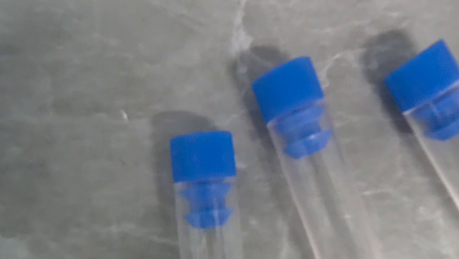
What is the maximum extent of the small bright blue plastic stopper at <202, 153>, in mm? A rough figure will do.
22
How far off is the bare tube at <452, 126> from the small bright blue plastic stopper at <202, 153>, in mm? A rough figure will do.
60
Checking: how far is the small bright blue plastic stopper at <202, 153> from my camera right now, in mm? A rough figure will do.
89
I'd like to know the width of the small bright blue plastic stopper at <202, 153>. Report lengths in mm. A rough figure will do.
14
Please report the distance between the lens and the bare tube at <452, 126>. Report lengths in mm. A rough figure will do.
91
